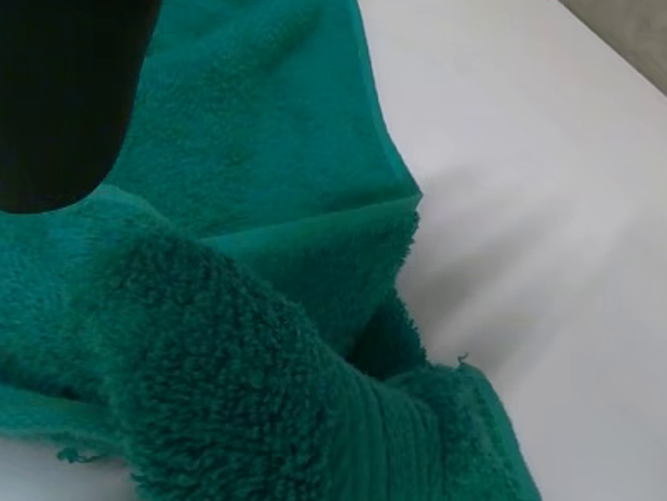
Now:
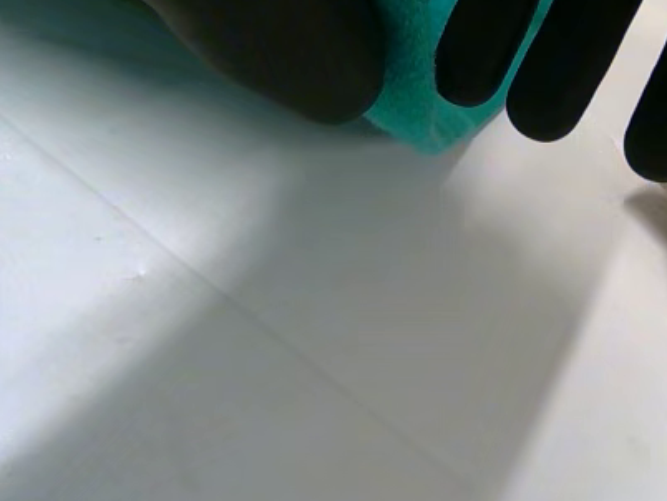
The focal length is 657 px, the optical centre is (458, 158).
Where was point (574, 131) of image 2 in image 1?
out of view
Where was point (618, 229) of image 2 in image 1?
out of view
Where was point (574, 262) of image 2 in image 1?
out of view
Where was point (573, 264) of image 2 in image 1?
out of view
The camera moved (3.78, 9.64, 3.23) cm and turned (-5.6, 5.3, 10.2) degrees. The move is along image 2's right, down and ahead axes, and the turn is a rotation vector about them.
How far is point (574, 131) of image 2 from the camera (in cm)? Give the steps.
Match in image 1: out of view, so can't triangulate
Estimated depth: about 25.8 cm
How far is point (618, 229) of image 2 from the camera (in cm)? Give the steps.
Match in image 1: out of view, so can't triangulate
Estimated depth: about 22.8 cm
